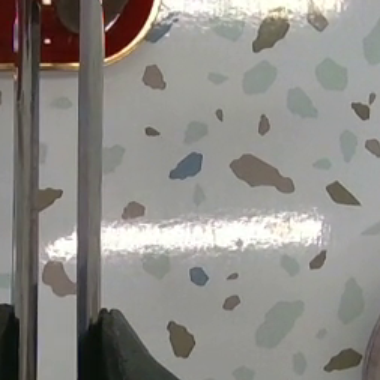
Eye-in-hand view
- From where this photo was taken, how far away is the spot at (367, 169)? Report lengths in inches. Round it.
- 11 inches or so.
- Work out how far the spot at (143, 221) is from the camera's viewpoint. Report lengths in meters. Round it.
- Close to 0.25 meters.
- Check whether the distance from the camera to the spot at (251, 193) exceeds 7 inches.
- yes
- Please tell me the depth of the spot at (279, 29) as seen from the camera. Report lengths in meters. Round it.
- I'd say 0.25 meters.
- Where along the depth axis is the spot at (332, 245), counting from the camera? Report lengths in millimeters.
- 278 millimeters or so.
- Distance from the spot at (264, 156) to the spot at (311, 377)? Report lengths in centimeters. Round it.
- Roughly 11 centimeters in a straight line.
